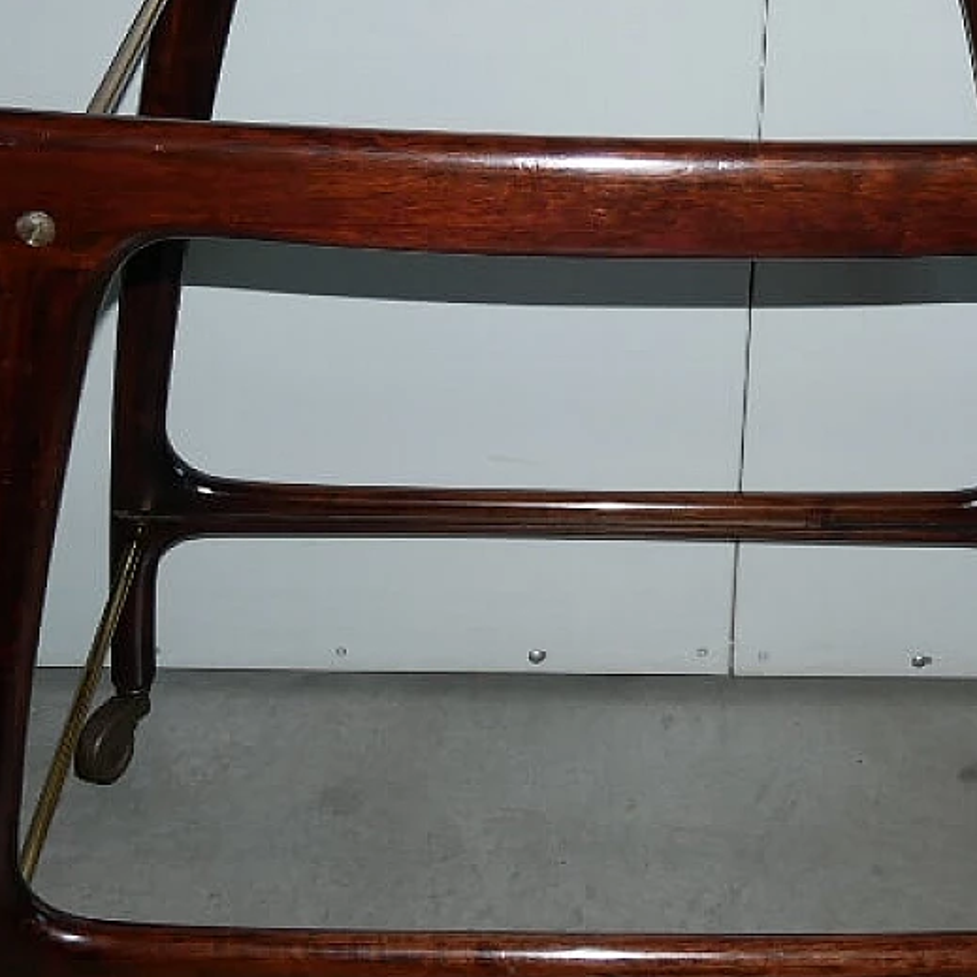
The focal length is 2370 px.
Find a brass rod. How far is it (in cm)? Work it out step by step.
Position in the image: (80, 712)
Edges: (21, 880), (140, 533)
Size in the image = √((140 - 21)² + (880 - 533)²) = 367 px
Actual size ≈ 18.9 cm
Distance from the camera = focal length × actual size / size in the image = 2370 × 18.9 / 367 = 122.1 cm
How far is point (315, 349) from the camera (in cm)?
151.9
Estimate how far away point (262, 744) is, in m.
1.568
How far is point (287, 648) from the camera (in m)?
1.640
